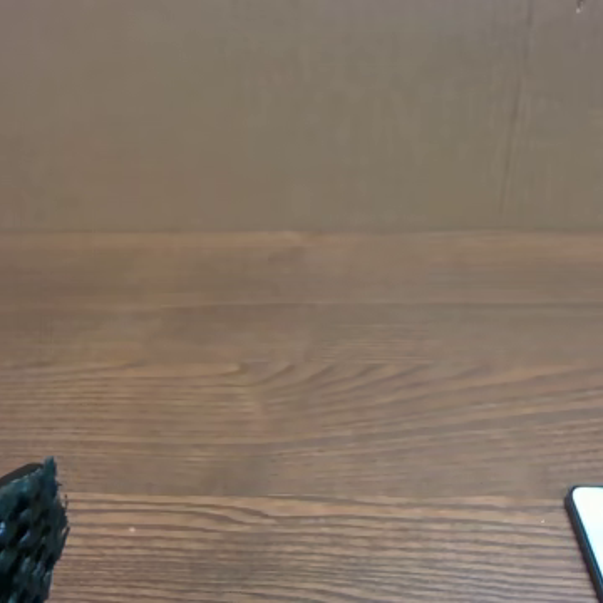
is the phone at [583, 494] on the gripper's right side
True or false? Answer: true
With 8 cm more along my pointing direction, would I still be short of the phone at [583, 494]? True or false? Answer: true
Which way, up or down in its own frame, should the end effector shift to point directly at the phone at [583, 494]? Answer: down
